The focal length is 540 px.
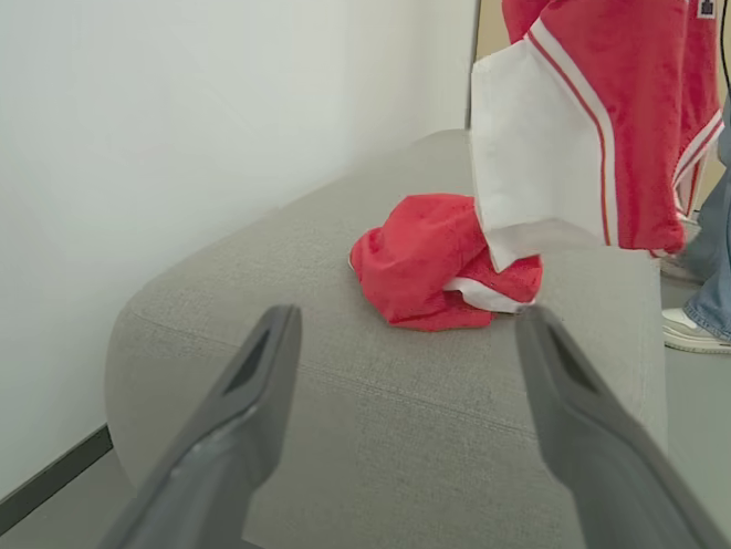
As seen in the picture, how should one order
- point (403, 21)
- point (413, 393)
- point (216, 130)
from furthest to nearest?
point (403, 21)
point (216, 130)
point (413, 393)

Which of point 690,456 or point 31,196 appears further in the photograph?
point 690,456

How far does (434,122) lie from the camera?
1.655 meters

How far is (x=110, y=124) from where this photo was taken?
732mm

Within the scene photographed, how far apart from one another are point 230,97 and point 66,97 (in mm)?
277

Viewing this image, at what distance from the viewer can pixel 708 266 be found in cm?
118.8

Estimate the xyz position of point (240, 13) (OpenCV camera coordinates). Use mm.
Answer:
(-198, -418, 876)

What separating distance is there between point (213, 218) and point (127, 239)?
0.167m

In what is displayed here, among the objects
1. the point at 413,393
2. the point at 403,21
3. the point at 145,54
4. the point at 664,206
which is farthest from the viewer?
the point at 403,21

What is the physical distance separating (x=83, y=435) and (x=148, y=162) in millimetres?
409

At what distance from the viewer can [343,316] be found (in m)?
0.512

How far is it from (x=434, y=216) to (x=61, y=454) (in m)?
0.652

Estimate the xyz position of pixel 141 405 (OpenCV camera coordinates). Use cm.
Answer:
(-22.8, 13.4, 56.5)

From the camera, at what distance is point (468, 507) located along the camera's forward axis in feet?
1.379

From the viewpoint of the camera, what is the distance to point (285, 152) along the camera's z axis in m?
1.060

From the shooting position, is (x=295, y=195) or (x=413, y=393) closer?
(x=413, y=393)

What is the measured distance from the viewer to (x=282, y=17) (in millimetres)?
963

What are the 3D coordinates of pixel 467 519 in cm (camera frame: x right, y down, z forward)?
(8.3, 20.0, 42.4)

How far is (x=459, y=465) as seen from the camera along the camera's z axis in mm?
420

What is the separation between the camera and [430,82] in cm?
157.0

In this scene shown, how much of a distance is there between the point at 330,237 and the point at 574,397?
1.910ft

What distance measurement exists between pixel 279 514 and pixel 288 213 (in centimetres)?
40.4

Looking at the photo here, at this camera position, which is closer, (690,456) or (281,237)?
(281,237)
